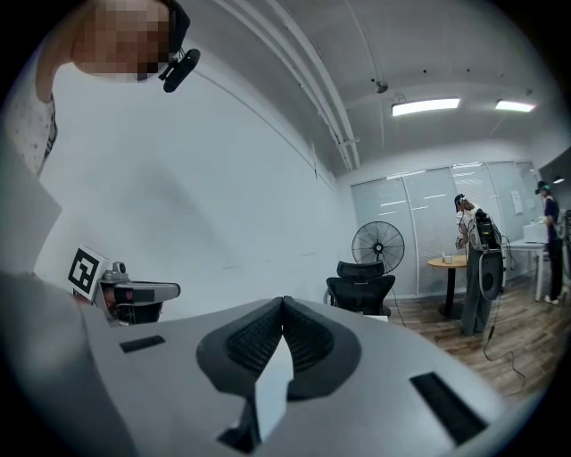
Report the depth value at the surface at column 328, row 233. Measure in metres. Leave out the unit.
1.77

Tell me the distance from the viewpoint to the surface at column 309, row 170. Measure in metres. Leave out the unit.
1.51

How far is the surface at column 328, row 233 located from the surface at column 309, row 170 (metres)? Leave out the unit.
0.85

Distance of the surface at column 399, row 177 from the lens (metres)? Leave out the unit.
2.03

